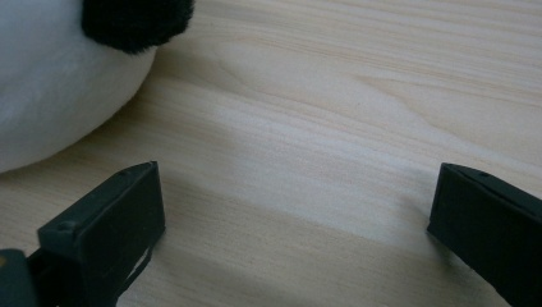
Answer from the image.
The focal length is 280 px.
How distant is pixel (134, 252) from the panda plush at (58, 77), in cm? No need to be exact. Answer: 5 centimetres
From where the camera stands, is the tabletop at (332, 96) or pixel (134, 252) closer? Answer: pixel (134, 252)
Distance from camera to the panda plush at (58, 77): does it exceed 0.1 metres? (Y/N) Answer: N
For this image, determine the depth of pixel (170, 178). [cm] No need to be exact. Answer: 11 centimetres
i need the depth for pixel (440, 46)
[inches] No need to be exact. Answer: 5 inches
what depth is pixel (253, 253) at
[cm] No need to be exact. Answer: 9 centimetres
